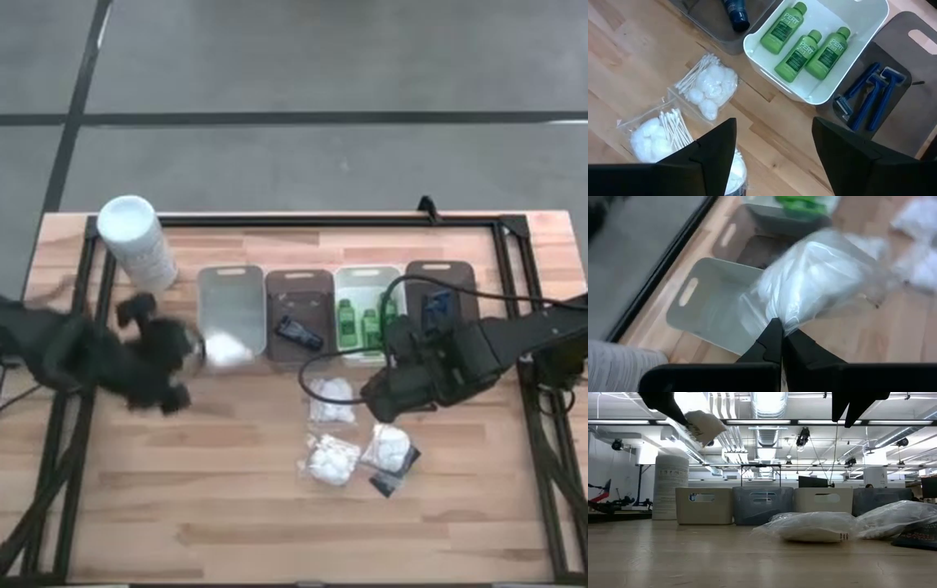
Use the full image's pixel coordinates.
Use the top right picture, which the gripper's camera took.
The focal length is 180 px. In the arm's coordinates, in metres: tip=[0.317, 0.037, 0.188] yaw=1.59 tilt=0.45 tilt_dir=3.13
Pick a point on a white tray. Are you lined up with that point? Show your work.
White tray: pixel (871, 33)
Going straight down, the gripper lands at: (765, 118)
Offset right in the image ≈ 0.152 m
Offset up in the image ≈ 0.126 m
Image right, in the arm's axes = (cos(yaw), sin(yaw)) = (cos(1.59), sin(1.59)) = (-0.019, 1.000)
Image up, in the arm's axes = (-sin(yaw), cos(yaw)) = (-1.000, -0.019)
Move = offset right · image right + offset up · image up = 0.152 · (-0.019, 1.000) + 0.126 · (-1.000, -0.019) = (-0.129, 0.150) m
Target = tip + move = (0.317, 0.037) + (-0.129, 0.150) = (0.188, 0.187) m
Length of the move = √((-0.129)² + 0.150²) = 0.198 m
Lined up (within 0.02 m)? 0.198 ≥ 0.02, so no
